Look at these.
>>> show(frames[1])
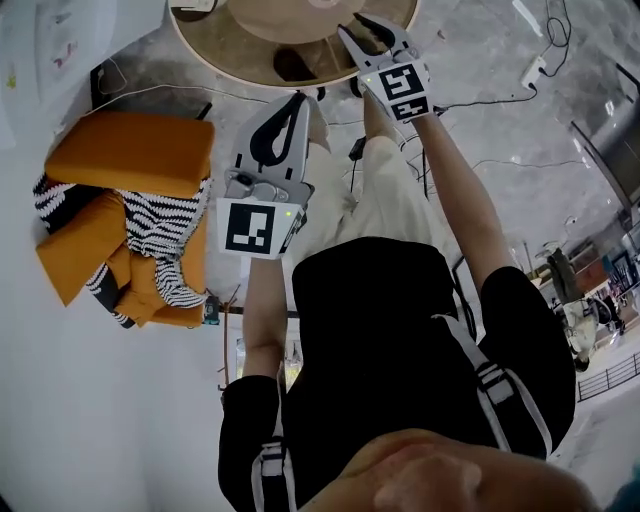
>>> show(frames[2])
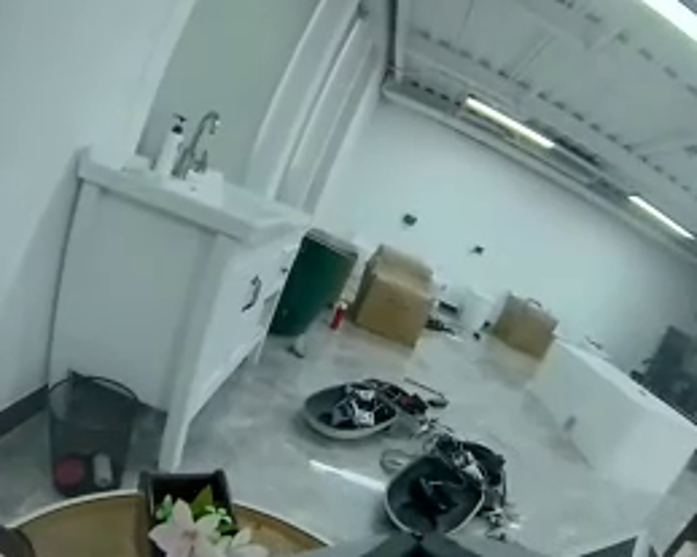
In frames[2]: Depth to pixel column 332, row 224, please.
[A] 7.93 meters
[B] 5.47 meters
[B] 5.47 meters

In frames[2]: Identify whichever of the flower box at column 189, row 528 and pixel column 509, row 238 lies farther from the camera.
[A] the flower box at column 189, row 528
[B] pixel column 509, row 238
[B] pixel column 509, row 238

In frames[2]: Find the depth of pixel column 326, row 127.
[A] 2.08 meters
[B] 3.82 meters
[B] 3.82 meters

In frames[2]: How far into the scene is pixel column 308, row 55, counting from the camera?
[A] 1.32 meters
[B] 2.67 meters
[B] 2.67 meters

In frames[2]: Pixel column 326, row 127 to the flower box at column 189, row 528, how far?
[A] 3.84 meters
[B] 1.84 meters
[A] 3.84 meters

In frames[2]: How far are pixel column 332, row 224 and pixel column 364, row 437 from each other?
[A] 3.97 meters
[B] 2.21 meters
[A] 3.97 meters

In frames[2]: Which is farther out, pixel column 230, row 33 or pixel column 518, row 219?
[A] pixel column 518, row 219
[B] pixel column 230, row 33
[A] pixel column 518, row 219

